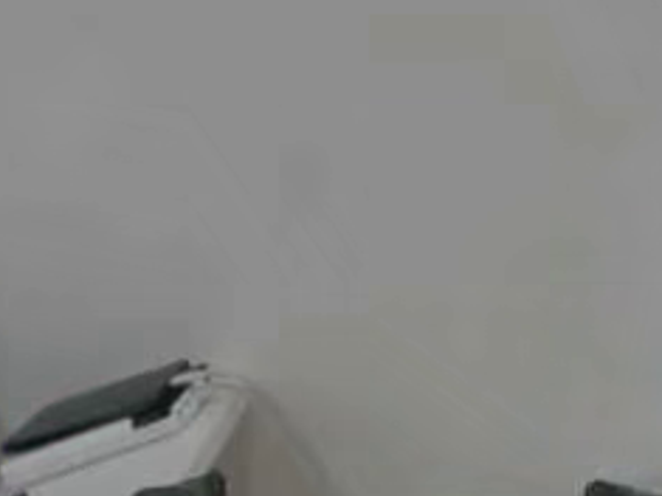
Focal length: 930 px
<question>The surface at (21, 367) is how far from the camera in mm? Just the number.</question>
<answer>788</answer>
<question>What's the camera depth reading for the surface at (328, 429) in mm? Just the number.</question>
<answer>742</answer>
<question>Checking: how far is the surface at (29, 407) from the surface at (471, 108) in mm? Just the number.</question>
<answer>448</answer>
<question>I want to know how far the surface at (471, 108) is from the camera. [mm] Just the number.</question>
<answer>657</answer>
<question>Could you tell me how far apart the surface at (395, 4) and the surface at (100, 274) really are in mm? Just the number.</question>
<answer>315</answer>
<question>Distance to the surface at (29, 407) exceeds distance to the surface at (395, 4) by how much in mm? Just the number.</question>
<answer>144</answer>
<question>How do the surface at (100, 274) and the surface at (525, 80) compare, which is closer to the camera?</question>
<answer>surface at (525, 80)</answer>
